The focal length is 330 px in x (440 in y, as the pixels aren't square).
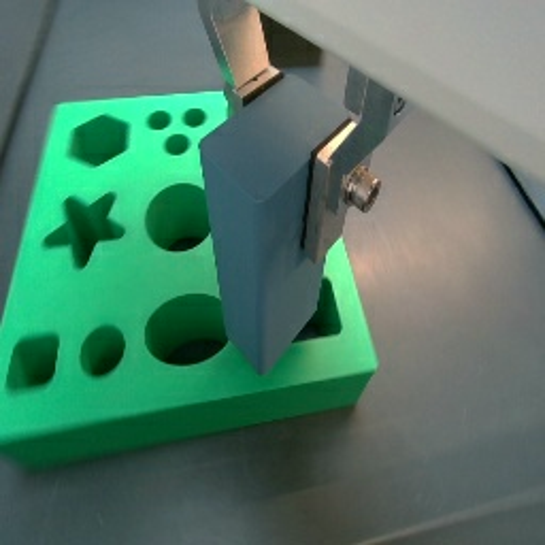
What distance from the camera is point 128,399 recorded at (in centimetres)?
18.9

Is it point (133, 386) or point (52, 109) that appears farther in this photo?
point (52, 109)

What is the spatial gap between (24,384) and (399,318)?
0.894 feet

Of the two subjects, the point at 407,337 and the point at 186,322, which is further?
the point at 407,337

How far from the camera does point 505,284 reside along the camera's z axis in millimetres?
300

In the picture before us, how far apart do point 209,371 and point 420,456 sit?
15.4 cm

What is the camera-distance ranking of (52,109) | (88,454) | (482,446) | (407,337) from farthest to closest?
(52,109), (407,337), (482,446), (88,454)

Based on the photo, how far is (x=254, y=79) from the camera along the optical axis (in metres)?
0.127

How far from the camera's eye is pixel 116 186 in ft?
0.854

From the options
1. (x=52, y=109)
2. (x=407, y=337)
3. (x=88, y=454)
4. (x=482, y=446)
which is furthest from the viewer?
(x=52, y=109)

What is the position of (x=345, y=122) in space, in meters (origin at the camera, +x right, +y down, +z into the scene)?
(0.028, -0.040, 0.117)

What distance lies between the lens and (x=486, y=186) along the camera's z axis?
0.356 meters

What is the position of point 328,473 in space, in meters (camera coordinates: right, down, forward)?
(0.042, 0.100, 0.223)

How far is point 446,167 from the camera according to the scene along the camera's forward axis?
0.366 m

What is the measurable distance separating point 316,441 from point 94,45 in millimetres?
459

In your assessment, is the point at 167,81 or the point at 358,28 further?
the point at 167,81

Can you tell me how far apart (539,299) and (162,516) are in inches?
13.20

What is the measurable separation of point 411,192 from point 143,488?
0.314m

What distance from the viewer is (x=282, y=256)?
0.128 m

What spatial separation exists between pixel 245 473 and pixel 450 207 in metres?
0.278

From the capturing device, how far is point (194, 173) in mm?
270

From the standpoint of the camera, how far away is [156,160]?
0.903 ft

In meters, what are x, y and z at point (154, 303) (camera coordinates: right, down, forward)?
(-0.073, 0.014, 0.217)
